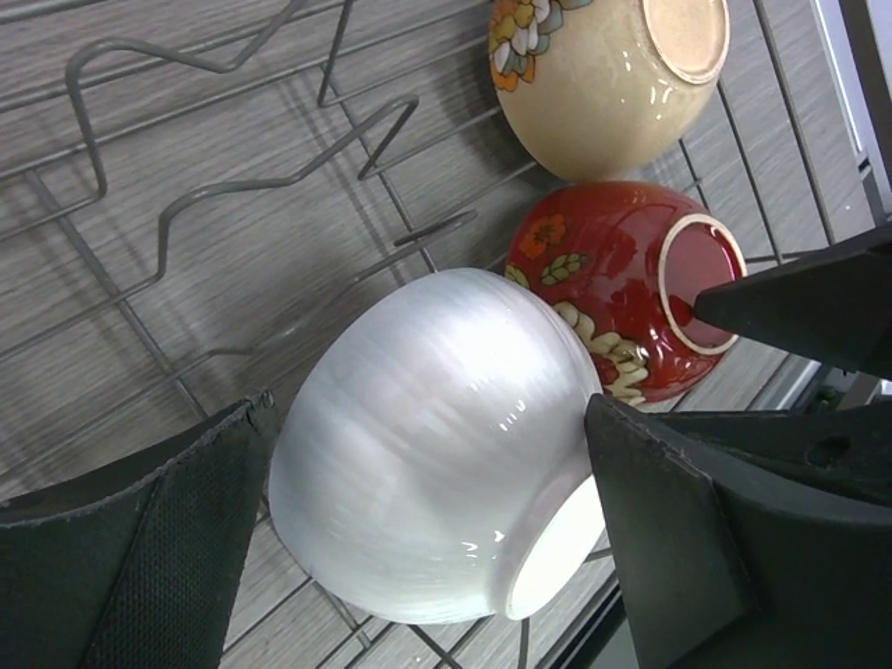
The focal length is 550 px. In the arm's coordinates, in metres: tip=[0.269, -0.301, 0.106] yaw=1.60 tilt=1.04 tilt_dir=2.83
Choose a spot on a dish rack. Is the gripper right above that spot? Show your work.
Dish rack: pixel (289, 623)
Spot straight below the gripper: (434, 404)
Gap right in the picture ≈ -0.013 m
Gap up in the picture ≈ -0.092 m
Picture right, in the arm's axes = (cos(yaw), sin(yaw)) = (cos(1.60), sin(1.60)) = (-0.029, 1.000)
Picture up, in the arm's axes = (-sin(yaw), cos(yaw)) = (-1.000, -0.029)
Move = gap right × picture right + gap up × picture up = -0.013 × (-0.029, 1.000) + (-0.092) × (-1.000, -0.029) = (0.092, -0.010) m
Goal = tip + move = (0.269, -0.301) + (0.092, -0.010) = (0.361, -0.311) m
Distance to move = √(0.092² + (-0.010)²) = 0.093 m
Lined up (within 0.02 m)? 0.093 ≥ 0.02, so no
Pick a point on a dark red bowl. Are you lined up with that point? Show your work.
Dark red bowl: pixel (620, 254)
Spot straight below the gripper: (434, 404)
Gap right in the picture ≈ 0.092 m
Gap up in the picture ≈ 0.055 m
Picture right, in the arm's axes = (cos(yaw), sin(yaw)) = (cos(1.60), sin(1.60)) = (-0.029, 1.000)
Picture up, in the arm's axes = (-sin(yaw), cos(yaw)) = (-1.000, -0.029)
Move = gap right × picture right + gap up × picture up = 0.092 × (-0.029, 1.000) + 0.055 × (-1.000, -0.029) = (-0.058, 0.090) m
Goal = tip + move = (0.269, -0.301) + (-0.058, 0.090) = (0.211, -0.211) m
Distance to move = √((-0.058)² + 0.090²) = 0.107 m
Lined up (within 0.02 m)? 0.107 ≥ 0.02, so no
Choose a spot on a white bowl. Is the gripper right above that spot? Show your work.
White bowl: pixel (435, 494)
Spot straight below the gripper: (434, 404)
Gap right in the picture ≈ -0.006 m
Gap up in the picture ≈ -0.021 m
Picture right, in the arm's axes = (cos(yaw), sin(yaw)) = (cos(1.60), sin(1.60)) = (-0.029, 1.000)
Picture up, in the arm's axes = (-sin(yaw), cos(yaw)) = (-1.000, -0.029)
Move = gap right × picture right + gap up × picture up = -0.006 × (-0.029, 1.000) + (-0.021) × (-1.000, -0.029) = (0.021, -0.005) m
Goal = tip + move = (0.269, -0.301) + (0.021, -0.005) = (0.290, -0.306) m
Distance to move = √(0.021² + (-0.005)²) = 0.022 m
Lined up (within 0.02 m)? 0.022 ≥ 0.02, so no
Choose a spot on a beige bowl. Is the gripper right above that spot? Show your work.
Beige bowl: pixel (602, 80)
Spot straight below the gripper: (434, 404)
Gap right in the picture ≈ 0.084 m
Gap up in the picture ≈ 0.124 m
Picture right, in the arm's axes = (cos(yaw), sin(yaw)) = (cos(1.60), sin(1.60)) = (-0.029, 1.000)
Picture up, in the arm's axes = (-sin(yaw), cos(yaw)) = (-1.000, -0.029)
Move = gap right × picture right + gap up × picture up = 0.084 × (-0.029, 1.000) + 0.124 × (-1.000, -0.029) = (-0.126, 0.080) m
Goal = tip + move = (0.269, -0.301) + (-0.126, 0.080) = (0.143, -0.221) m
Distance to move = √((-0.126)² + 0.080²) = 0.149 m
Lined up (within 0.02 m)? 0.149 ≥ 0.02, so no
